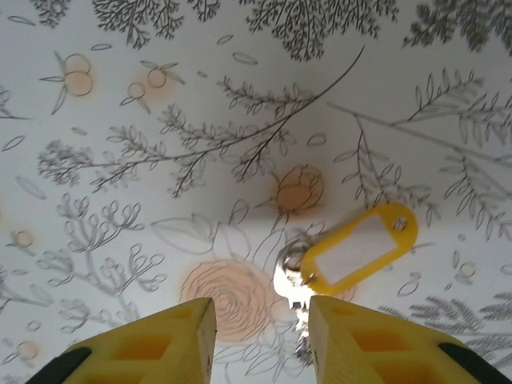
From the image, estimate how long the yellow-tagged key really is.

0.05 m.

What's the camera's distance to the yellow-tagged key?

0.12 m.

